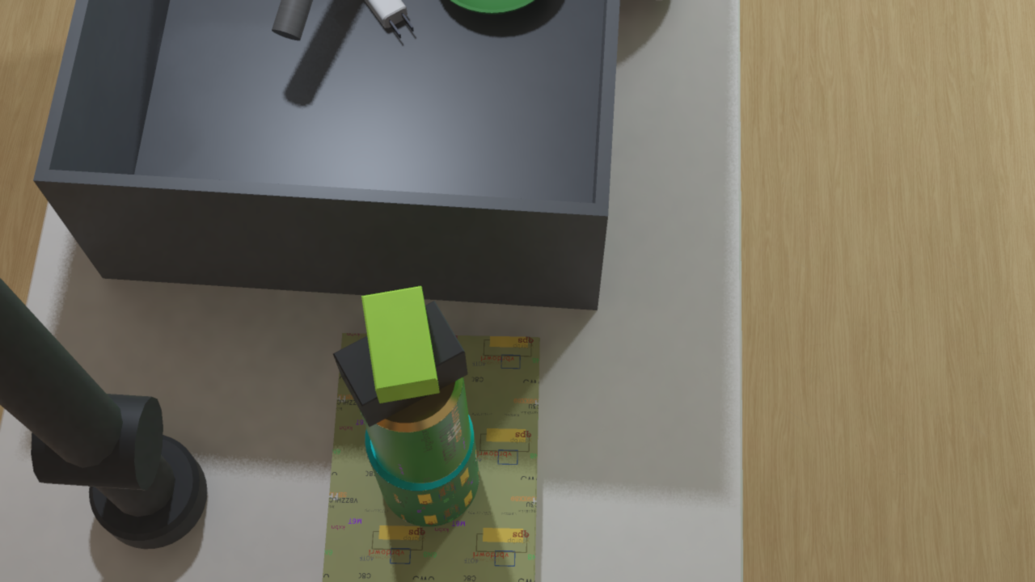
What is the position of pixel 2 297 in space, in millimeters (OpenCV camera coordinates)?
(-255, 3, 687)

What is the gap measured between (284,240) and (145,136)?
0.726 feet

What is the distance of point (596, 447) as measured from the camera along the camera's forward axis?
3.484 ft

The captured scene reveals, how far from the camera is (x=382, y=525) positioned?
102.5 centimetres

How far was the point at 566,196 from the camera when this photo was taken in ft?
3.750

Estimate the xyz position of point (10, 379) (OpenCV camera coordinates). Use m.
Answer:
(-0.268, 0.047, 0.734)

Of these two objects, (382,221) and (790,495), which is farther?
(790,495)

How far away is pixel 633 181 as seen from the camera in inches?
45.33

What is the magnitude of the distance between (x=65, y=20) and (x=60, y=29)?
0.017 m

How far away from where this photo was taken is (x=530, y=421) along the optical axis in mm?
1056

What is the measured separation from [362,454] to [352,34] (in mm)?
383

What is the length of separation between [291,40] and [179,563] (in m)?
0.458

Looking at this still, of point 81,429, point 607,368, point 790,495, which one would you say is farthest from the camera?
point 790,495

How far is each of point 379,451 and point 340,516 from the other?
16.3 cm

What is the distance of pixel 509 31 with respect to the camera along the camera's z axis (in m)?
1.207

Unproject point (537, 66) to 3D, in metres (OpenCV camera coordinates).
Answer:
(0.017, -0.193, 1.193)

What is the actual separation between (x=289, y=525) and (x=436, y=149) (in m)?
0.334

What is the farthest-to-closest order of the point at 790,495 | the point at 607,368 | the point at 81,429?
the point at 790,495 → the point at 607,368 → the point at 81,429

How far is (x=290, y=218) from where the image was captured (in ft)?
3.252

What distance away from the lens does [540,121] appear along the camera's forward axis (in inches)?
46.11

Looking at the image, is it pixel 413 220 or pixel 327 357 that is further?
pixel 327 357

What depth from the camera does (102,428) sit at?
0.855 meters

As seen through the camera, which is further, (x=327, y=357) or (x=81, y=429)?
(x=327, y=357)
